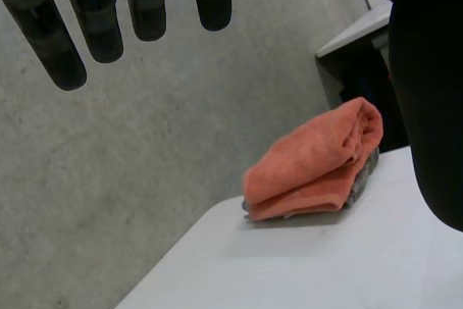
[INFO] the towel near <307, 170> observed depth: 599 mm.
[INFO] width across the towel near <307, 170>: 251 mm.
